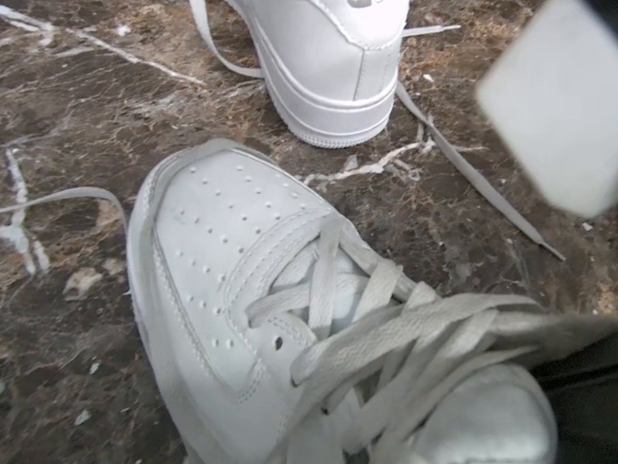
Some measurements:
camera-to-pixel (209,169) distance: 16.8 cm
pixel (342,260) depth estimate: 13.3 cm
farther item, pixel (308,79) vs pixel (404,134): pixel (404,134)
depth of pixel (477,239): 22.5 cm
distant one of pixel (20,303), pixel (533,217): pixel (533,217)
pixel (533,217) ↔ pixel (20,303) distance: 29.1 cm
